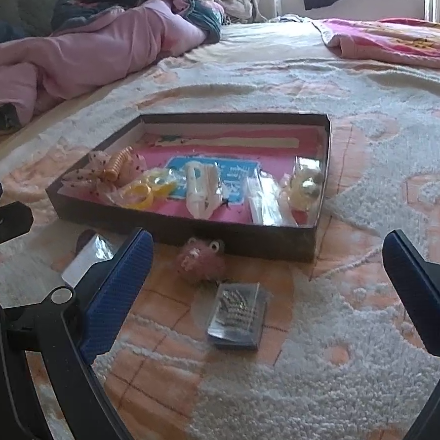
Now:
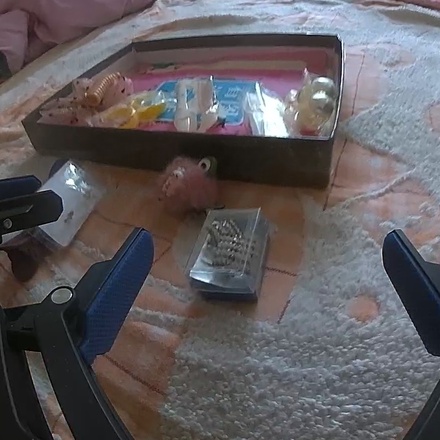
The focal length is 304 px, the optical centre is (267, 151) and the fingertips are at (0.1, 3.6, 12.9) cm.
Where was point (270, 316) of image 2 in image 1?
[267, 361]
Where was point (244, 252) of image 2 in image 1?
[248, 316]
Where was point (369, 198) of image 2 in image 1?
[347, 269]
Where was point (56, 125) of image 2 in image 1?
[79, 199]
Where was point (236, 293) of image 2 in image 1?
[242, 345]
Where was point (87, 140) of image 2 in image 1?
[108, 213]
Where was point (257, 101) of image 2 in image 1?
[255, 186]
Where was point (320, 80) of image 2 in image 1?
[310, 166]
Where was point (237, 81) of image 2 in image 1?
[238, 159]
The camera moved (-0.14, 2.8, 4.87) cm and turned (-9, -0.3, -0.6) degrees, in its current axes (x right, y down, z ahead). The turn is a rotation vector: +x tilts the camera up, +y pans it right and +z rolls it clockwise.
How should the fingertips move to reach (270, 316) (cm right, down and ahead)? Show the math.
In image 1: (267, 361)
Lens distortion: too large to triangulate
Estimated depth ≈ 12.2 cm
Right of the camera ≈ 0.2 cm
Down from the camera ≈ 7.4 cm
Offset = (right, down, depth) - fingertips = (0.2, 7.4, 12.2) - (0.1, 3.6, 12.9) = (0.1, 3.8, -0.7) cm
If I closed now, would that point be between the fingertips? no
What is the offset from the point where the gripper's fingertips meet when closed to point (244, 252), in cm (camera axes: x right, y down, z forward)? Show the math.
In image 1: (248, 316)
Lens distortion: too large to triangulate
Estimated depth ≈ 13.0 cm
Right of the camera ≈ -1.0 cm
Down from the camera ≈ 4.5 cm
Offset = (right, down, depth) - fingertips = (-1.0, 4.5, 13.0) - (0.1, 3.6, 12.9) = (-1.1, 0.9, 0.1) cm
If I closed now, would that point be between the fingertips? yes
